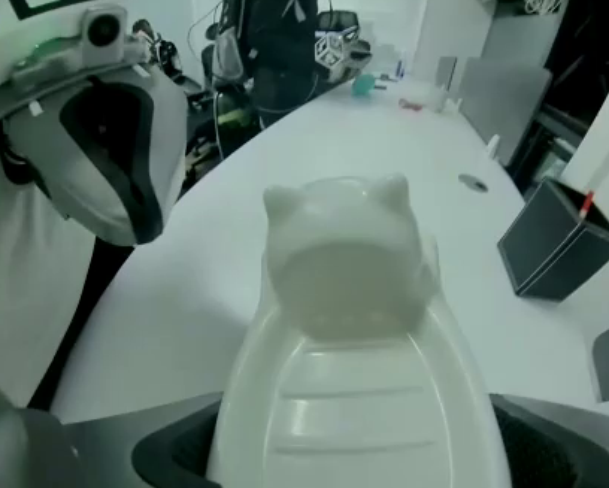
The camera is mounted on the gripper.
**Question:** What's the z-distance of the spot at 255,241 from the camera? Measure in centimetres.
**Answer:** 25.9 centimetres

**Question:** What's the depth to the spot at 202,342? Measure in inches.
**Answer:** 7.2 inches

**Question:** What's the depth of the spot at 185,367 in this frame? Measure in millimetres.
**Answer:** 168 millimetres

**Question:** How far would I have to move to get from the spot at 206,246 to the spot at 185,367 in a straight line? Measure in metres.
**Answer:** 0.132 metres

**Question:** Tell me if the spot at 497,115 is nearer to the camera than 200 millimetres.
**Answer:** nope

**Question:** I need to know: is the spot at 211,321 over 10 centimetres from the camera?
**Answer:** yep

